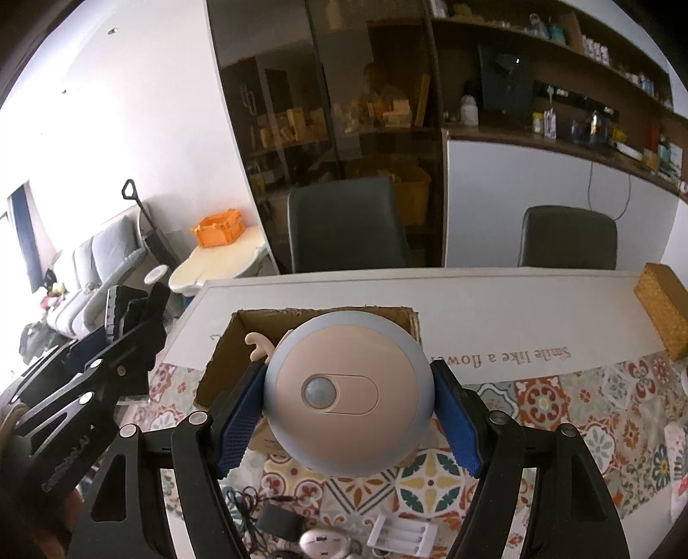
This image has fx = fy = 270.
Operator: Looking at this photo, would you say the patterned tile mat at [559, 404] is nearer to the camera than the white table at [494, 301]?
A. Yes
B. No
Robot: A. Yes
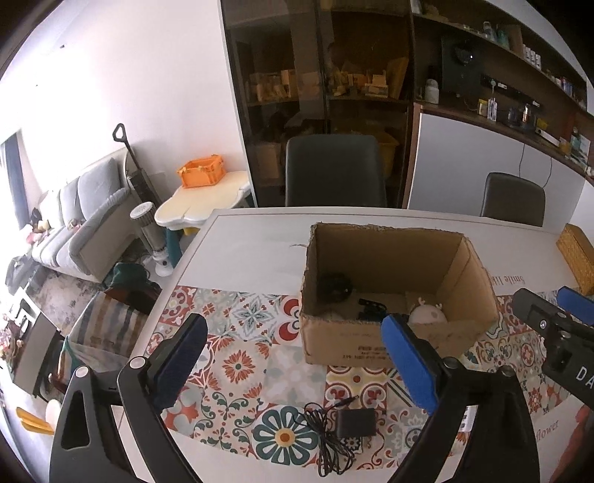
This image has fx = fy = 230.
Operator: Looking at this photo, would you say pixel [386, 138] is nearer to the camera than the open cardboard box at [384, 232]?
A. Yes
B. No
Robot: B. No
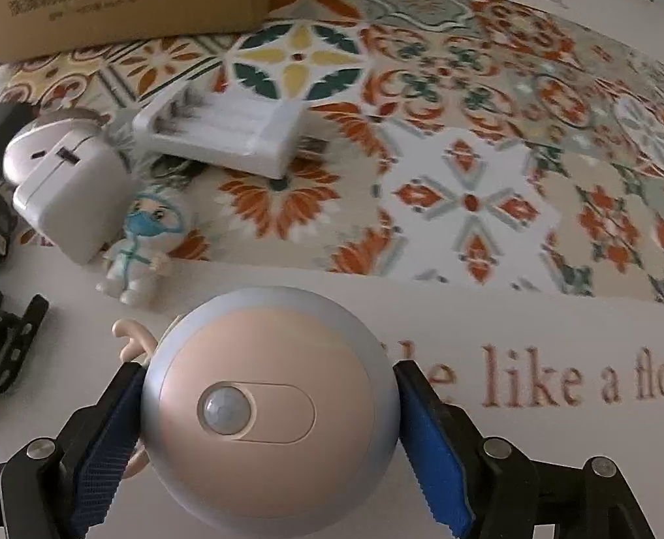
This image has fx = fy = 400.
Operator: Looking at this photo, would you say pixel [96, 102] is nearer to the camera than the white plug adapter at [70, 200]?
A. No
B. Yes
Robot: A. No
